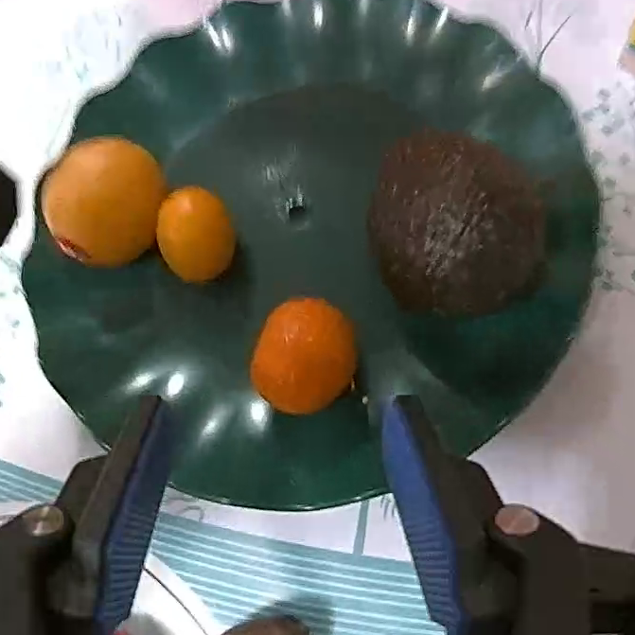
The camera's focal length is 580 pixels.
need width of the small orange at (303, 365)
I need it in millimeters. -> roughly 33 mm
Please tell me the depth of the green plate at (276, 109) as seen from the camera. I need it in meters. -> Depth: 0.265 m.
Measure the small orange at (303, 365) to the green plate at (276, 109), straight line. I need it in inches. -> Close to 5.3 in.
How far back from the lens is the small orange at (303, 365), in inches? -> Somewhere near 7.1 in.
